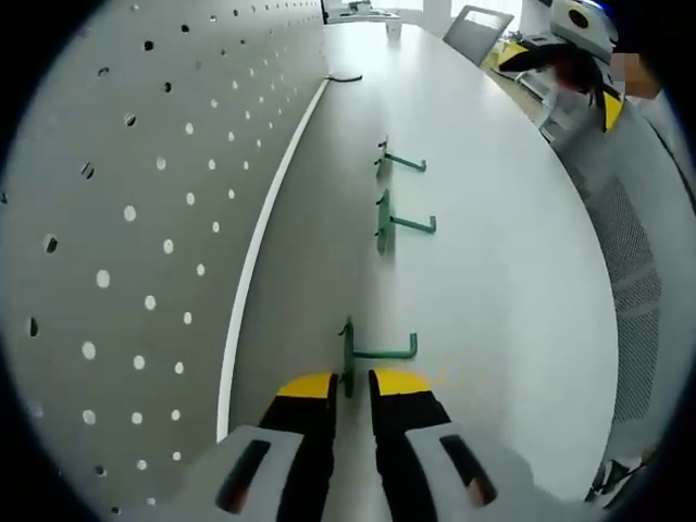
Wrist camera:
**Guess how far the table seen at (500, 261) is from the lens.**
145 mm

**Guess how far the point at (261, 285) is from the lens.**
150 mm

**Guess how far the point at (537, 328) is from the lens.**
121 mm

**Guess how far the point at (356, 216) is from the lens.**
168 mm

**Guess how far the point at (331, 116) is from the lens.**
234 mm

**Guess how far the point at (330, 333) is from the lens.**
134 mm

